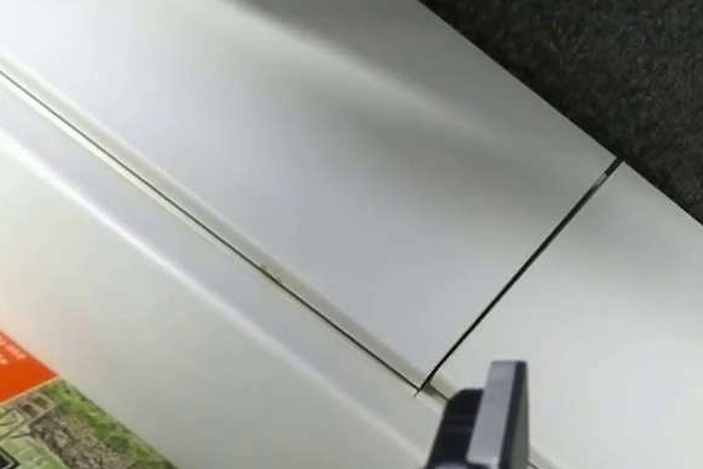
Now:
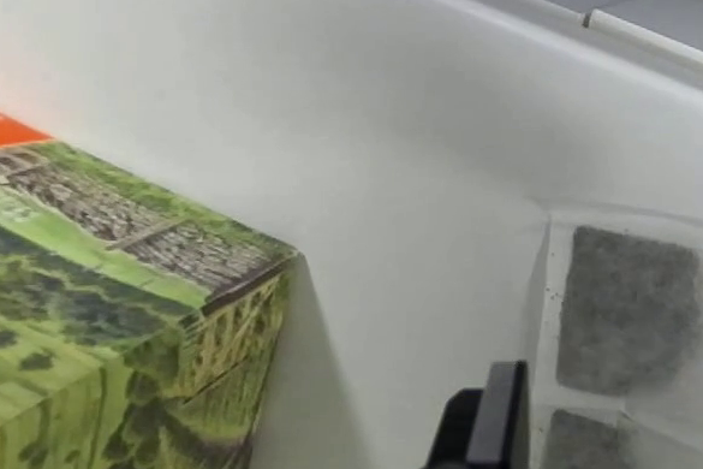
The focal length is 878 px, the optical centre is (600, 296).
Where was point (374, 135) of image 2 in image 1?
[275, 450]
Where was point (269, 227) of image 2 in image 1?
[189, 468]
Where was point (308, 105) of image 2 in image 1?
[238, 421]
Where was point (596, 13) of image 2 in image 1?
[440, 374]
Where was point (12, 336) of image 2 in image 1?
out of view
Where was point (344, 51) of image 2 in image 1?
[271, 403]
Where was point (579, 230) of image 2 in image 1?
out of view
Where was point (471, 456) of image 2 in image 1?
on the gripper
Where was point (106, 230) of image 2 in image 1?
out of view
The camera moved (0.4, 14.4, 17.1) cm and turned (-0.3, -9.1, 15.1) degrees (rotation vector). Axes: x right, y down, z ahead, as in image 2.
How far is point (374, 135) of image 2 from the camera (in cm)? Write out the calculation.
Same point in image 1: (275, 450)
Lens distortion: small
Corrected for the turn = (275, 450) rotated by (0.3, 9.1, -15.1) degrees = (472, 497)
Shift in y = 497 − 135 = 362 px
Pixels from centre = 497 − 296 = 201 px
Depth = (focal length × move down − pixels from centre × move ahead) ÷ shift = (878 × 14.4 − 201 × 17.1) ÷ 362 = (12643.2 − 3437.1) ÷ 362 = 9206.1 ÷ 362 = 25.4 cm
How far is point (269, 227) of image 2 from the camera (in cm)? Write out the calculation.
Same point in image 1: (189, 468)
Lens distortion: small
Corrected for the turn = (189, 468) rotated by (0.3, 9.1, -15.1) degrees = (401, 532)
Shift in y = 532 − 227 = 305 px
Pixels from centre = 532 − 296 = 236 px
Depth = (focal length × move down − pixels from centre × move ahead) ÷ shift = (878 × 14.4 − 236 × 17.1) ÷ 305 = (12643.2 − 4035.6) ÷ 305 = 8607.6 ÷ 305 = 28.2 cm
